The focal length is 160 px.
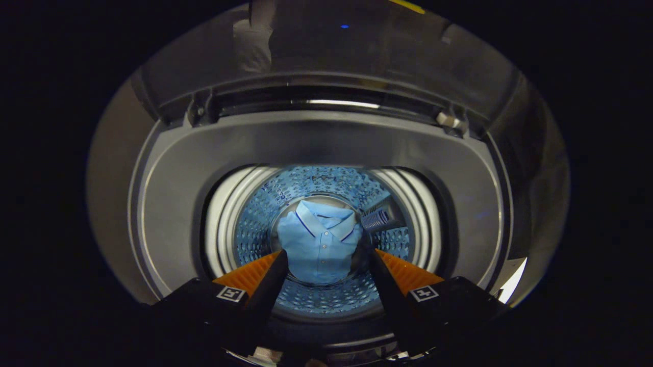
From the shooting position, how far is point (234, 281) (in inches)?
3.19

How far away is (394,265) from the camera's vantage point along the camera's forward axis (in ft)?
0.377

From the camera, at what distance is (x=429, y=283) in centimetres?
7.7

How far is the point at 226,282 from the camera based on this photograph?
0.076 m

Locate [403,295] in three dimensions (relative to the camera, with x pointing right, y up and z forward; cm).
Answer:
(4.3, -7.5, 6.8)

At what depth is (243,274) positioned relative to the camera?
0.095 meters

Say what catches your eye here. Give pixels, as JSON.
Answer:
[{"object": "folded light-blue polo shirt", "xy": [319, 242]}, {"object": "top-loading washing machine", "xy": [316, 137]}, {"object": "perforated steel drum", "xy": [265, 204]}, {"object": "lid", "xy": [326, 46]}]

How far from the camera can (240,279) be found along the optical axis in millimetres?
87

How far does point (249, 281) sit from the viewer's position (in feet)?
0.283

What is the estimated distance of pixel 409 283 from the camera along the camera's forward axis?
0.083 meters
